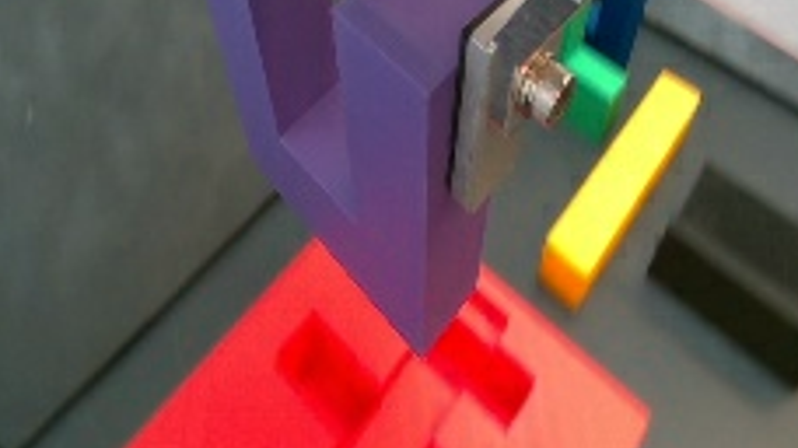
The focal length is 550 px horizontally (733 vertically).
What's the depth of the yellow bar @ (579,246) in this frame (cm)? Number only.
41.3
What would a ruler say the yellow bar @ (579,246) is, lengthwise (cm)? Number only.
20.3
